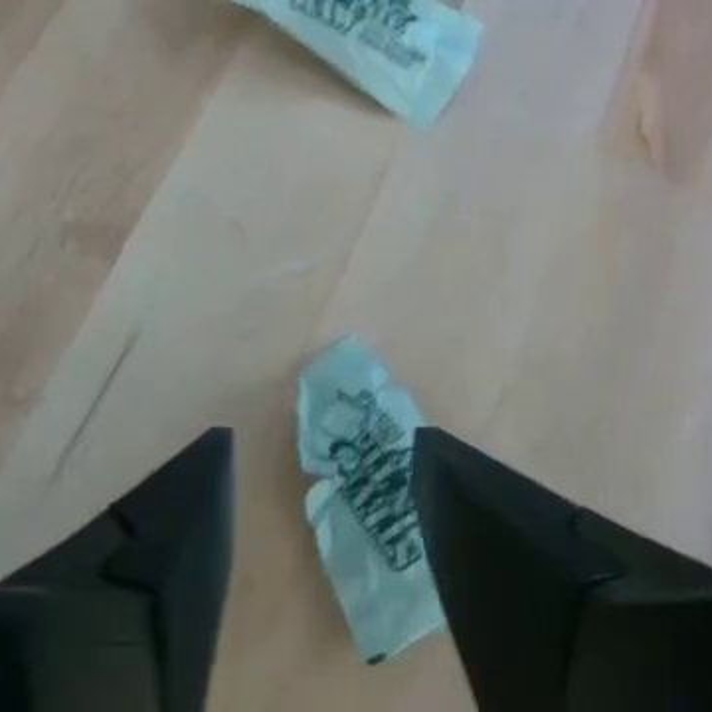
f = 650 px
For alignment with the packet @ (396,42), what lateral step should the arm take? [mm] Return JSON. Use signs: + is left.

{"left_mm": -17}

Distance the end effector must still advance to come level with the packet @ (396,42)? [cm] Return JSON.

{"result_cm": 7.2}

